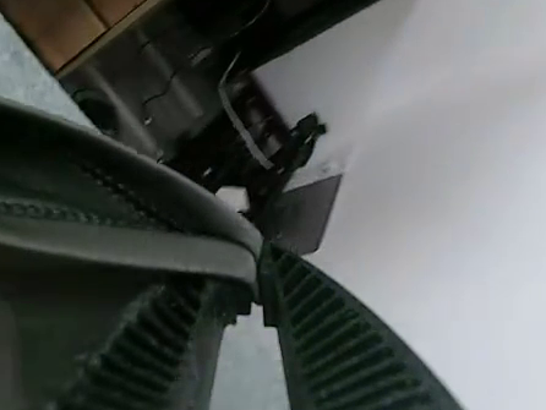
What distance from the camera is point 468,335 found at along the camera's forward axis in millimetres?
743

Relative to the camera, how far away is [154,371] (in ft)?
0.312

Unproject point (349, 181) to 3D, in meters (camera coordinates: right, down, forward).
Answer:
(0.166, -0.051, 1.202)

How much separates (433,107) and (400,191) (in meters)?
0.240

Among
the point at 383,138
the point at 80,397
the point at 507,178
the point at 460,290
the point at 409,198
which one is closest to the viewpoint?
the point at 80,397

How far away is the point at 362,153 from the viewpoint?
1.242m

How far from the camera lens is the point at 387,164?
1152 millimetres

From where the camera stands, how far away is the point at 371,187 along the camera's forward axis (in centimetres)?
113.3

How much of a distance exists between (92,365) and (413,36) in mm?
1492

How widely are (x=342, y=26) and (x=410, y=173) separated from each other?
0.830 meters

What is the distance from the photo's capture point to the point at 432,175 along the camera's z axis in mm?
1033

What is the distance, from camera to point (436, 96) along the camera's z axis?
1205 mm

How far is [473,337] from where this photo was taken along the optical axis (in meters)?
0.737

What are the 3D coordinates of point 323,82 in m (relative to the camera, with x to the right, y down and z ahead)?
(0.147, -0.355, 1.601)

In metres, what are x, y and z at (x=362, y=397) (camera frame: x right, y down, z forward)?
(0.015, 0.031, 0.091)

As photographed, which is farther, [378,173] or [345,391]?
[378,173]

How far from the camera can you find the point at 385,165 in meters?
1.155

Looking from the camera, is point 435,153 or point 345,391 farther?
point 435,153

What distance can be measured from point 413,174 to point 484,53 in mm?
345

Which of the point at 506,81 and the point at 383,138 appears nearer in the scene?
the point at 506,81

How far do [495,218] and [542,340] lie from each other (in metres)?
0.239

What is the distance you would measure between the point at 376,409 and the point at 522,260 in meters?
0.759

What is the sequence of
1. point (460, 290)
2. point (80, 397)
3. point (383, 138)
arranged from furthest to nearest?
point (383, 138)
point (460, 290)
point (80, 397)
